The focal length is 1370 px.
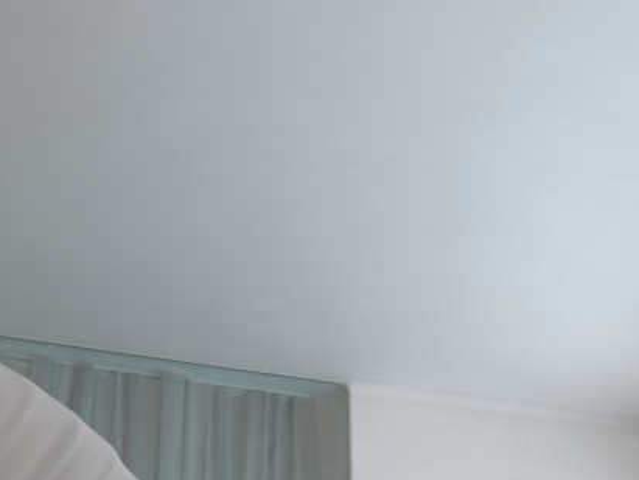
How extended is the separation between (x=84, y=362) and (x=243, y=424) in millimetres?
453

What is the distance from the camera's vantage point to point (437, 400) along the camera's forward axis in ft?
12.5

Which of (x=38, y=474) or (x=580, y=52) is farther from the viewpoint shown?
(x=580, y=52)

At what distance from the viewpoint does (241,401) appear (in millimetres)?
3658

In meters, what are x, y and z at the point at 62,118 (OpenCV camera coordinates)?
(-0.55, -0.26, 2.93)

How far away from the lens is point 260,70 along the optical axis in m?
2.83

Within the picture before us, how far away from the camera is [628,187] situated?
313 cm

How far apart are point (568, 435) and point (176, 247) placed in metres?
1.29

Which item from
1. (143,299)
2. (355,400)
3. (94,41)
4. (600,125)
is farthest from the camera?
(355,400)

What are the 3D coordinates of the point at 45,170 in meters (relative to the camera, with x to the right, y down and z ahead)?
(-0.61, -0.16, 3.06)

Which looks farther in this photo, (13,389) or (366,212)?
(366,212)

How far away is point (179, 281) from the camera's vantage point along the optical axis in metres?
3.40

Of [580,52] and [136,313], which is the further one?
[136,313]

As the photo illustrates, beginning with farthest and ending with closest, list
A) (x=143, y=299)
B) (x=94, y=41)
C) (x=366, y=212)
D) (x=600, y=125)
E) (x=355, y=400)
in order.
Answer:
(x=355, y=400) > (x=143, y=299) > (x=366, y=212) > (x=600, y=125) > (x=94, y=41)

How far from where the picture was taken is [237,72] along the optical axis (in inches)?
111

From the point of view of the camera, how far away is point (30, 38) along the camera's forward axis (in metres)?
2.74

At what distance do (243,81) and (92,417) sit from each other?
3.63ft

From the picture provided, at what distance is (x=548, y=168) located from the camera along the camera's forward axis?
308 centimetres

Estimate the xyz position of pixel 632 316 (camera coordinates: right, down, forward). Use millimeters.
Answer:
(767, 194, 3527)

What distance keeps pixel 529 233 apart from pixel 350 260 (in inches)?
16.3

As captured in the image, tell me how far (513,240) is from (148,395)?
1030 millimetres

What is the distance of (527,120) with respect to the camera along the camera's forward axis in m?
2.96

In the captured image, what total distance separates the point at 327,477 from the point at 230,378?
0.38 metres
